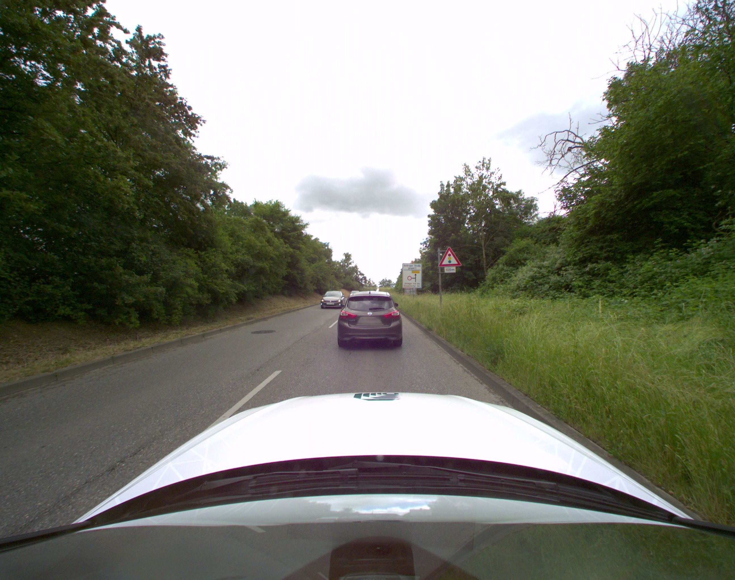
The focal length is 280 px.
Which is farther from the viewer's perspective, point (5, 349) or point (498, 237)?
point (498, 237)

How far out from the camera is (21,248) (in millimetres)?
6138

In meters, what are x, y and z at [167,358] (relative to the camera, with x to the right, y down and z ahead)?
(-4.66, 1.56, 6.25)

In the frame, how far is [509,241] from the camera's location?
28.1 metres

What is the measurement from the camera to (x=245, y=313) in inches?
604

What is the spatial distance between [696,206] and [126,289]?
64.7ft

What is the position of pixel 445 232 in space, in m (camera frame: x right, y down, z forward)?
(7.91, -5.95, 29.69)

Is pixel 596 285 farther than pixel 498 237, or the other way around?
pixel 498 237

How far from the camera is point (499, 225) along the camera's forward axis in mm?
31529

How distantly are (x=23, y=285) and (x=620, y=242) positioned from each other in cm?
2019

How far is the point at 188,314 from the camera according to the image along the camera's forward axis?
37.1 ft

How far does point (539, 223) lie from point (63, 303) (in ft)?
125

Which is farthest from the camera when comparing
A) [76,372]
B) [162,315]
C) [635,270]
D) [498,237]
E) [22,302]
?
[498,237]

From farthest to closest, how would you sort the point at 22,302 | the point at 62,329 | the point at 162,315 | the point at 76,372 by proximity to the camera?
the point at 162,315, the point at 62,329, the point at 22,302, the point at 76,372

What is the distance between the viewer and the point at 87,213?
24.3ft

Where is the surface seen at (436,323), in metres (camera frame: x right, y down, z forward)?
(2.07, 1.13, 8.89)

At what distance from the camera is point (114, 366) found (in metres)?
5.60

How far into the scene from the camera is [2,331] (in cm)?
588

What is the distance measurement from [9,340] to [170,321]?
13.7ft

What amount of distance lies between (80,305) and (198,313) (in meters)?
4.61

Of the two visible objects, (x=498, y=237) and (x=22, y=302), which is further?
(x=498, y=237)

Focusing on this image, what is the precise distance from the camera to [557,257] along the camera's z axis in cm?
1418

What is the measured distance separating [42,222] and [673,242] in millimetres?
19745
